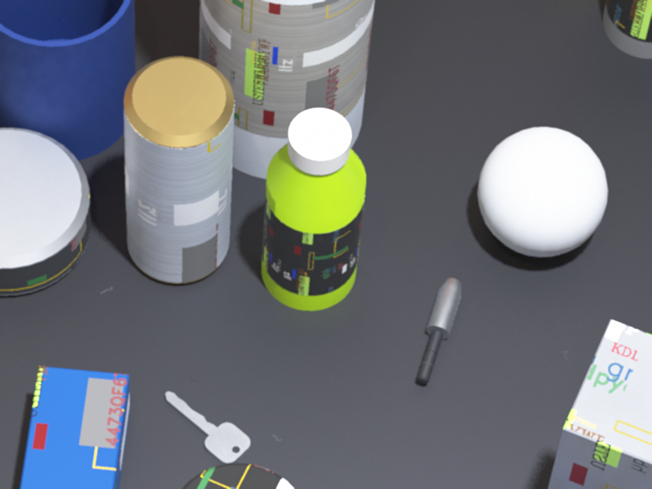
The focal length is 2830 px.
Guess how far the bottle at (313, 213) is from the lens. I need it in meters. Format: JSON

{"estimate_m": 1.38}

Please determine how far apart the ball at (542, 191) and point (649, 16) are. I need it in meters. Format: JSON

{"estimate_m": 0.15}

The can at (178, 168) is less than 0.9 metres from camera, true? Format: JSON

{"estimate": false}

Work out how far the ball at (542, 191) is from the camera's viewpoint. I need it in meters. Format: JSON

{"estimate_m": 1.43}

Camera distance of the key at (217, 436)? I need it in meters. Format: JSON

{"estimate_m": 1.41}

What's the 3D distance the can at (178, 168) to the key at (217, 436)? I need it in meters. Format: JSON

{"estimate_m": 0.14}

